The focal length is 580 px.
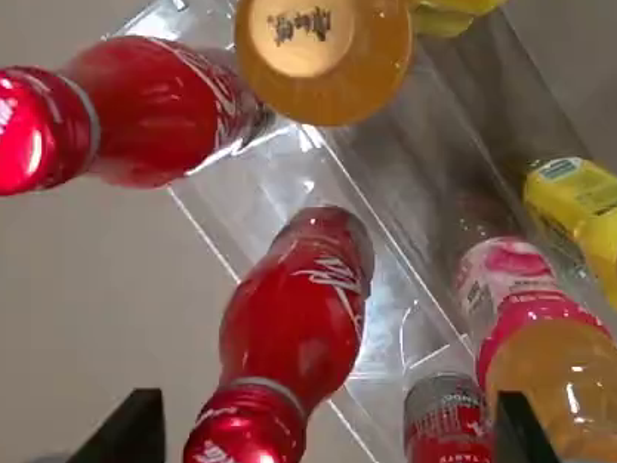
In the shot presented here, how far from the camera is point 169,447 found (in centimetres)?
54.8

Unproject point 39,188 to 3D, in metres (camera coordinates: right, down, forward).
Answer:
(-0.061, -0.010, 0.137)

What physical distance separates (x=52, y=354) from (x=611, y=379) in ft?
1.563

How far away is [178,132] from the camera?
179 mm

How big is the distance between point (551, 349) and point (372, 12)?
0.155 metres

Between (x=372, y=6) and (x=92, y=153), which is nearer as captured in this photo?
(x=92, y=153)

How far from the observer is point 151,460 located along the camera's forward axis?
0.458 ft

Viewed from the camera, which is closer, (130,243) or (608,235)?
(608,235)

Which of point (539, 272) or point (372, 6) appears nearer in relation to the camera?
point (372, 6)

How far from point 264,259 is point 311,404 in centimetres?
7.6

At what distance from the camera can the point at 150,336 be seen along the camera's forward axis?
52.2 cm

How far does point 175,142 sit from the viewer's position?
18.0 cm

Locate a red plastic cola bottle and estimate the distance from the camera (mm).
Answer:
[289, 332], 181 mm

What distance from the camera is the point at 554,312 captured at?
256 millimetres

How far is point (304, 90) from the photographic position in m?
0.191

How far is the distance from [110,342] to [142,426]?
0.422 metres

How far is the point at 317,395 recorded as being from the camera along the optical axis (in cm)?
17.4

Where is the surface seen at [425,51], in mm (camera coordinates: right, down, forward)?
(89, -137, 427)
